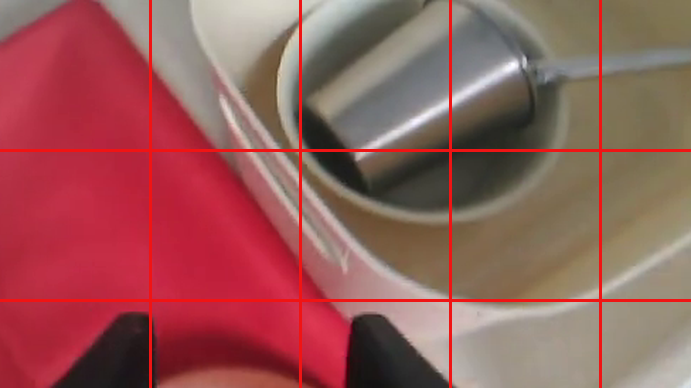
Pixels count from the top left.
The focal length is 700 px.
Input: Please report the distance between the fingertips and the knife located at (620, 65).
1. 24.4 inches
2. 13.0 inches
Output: 2.
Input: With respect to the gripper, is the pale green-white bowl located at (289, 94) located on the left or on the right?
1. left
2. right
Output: 2.
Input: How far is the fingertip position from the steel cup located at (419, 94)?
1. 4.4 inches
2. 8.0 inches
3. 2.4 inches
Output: 2.
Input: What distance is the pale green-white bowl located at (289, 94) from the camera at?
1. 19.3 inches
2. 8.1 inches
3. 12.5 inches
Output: 3.
